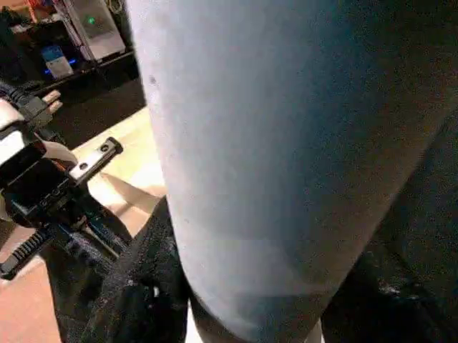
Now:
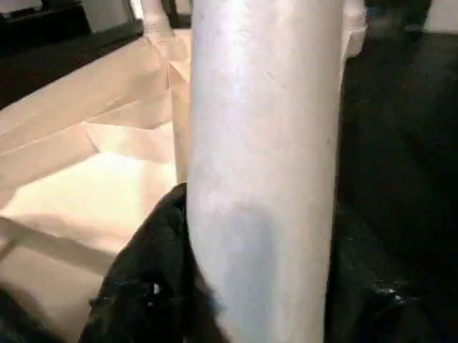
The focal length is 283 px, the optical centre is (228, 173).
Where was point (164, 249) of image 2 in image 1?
on the gripper
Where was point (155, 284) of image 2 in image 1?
on the gripper
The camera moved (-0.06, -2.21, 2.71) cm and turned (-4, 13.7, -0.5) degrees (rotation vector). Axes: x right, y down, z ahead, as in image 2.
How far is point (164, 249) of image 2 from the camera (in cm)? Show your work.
In image 1: it moves with the camera, so can't triangulate
Depth by eye ≈ 7.2 cm
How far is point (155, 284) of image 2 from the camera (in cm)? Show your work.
In image 1: it moves with the camera, so can't triangulate
Depth by eye ≈ 6.5 cm
